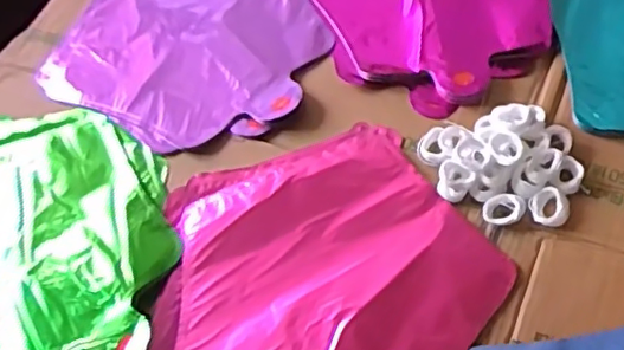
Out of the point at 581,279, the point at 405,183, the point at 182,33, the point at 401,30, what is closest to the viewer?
the point at 581,279

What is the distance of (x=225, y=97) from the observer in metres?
0.61

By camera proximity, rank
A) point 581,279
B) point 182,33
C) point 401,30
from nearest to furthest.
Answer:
point 581,279 < point 401,30 < point 182,33

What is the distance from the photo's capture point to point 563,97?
54.5cm

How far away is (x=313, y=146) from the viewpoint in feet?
1.88

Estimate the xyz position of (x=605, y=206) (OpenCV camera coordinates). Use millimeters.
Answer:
(217, 23, 487)

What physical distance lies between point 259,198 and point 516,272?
205 mm

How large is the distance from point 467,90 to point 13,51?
435 millimetres

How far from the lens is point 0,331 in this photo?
553 millimetres

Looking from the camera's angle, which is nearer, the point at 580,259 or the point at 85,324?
the point at 580,259

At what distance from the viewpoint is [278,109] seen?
1.936 feet

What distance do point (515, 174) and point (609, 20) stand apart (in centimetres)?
17.9

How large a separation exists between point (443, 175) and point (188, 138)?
0.21m

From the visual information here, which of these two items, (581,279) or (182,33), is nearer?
(581,279)

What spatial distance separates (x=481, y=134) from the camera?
20.32 inches

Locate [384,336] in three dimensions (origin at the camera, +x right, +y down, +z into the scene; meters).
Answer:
(0.051, 0.111, 0.475)

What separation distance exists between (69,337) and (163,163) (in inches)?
5.94

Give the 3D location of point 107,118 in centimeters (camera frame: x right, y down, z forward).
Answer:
(-16.5, -4.6, 63.1)

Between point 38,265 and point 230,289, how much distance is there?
0.15 m

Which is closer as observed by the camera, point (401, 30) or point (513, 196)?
point (513, 196)

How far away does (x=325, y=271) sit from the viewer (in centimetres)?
51.0

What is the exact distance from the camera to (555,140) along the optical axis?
513mm

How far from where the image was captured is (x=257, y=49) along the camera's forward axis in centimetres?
63.4
